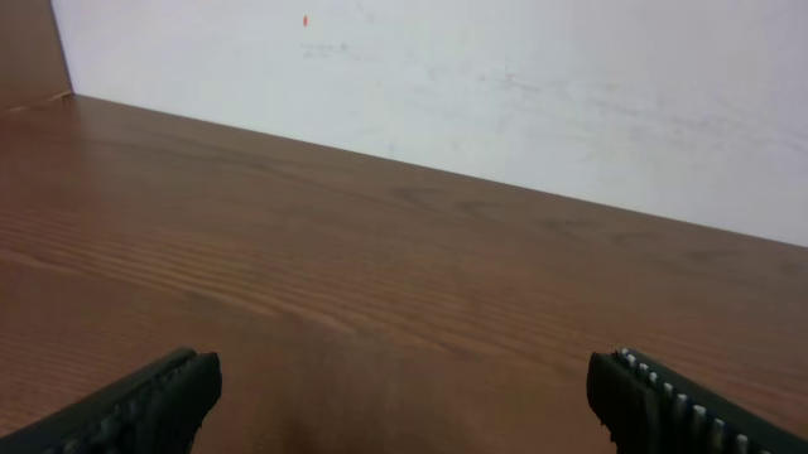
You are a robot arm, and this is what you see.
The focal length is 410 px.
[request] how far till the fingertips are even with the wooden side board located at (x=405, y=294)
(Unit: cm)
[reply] 24.8 cm forward.
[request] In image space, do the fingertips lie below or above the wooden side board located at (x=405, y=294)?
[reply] Below.
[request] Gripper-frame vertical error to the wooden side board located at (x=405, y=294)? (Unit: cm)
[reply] 15.3 cm down.
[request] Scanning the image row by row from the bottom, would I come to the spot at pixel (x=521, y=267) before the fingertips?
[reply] No.
